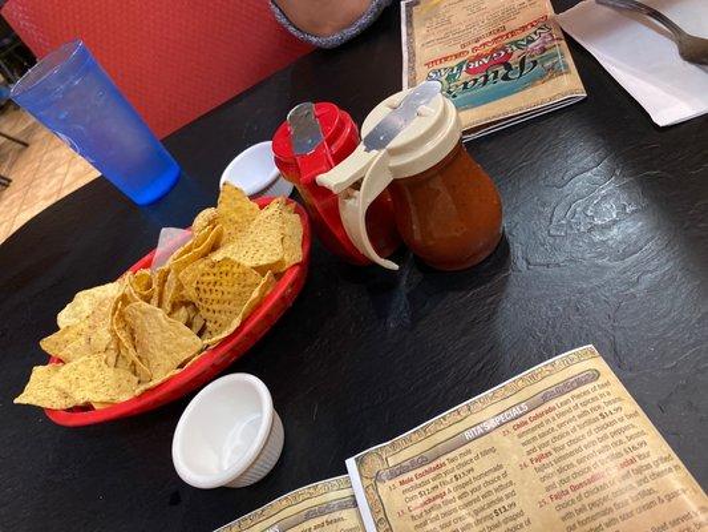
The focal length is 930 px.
Operator: How far back from the lens is the white flip-top lid at (391, 162)? (in cm)
Robot: Looks like 55.4 cm.
Operator: The blue plastic tumbler at (97, 121), length end to end? (in cm)
Robot: I'd guess 16.1 cm.
Operator: What depth would a depth sensor at the camera report for the red plastic chip basket at (206, 358)? (in cm)
Robot: Approximately 63.3 cm.
Operator: Order the laminated menu page at (533, 463) and the blue plastic tumbler at (97, 121) by distance to the camera: which is closest?
Robot: The closer one is the laminated menu page.
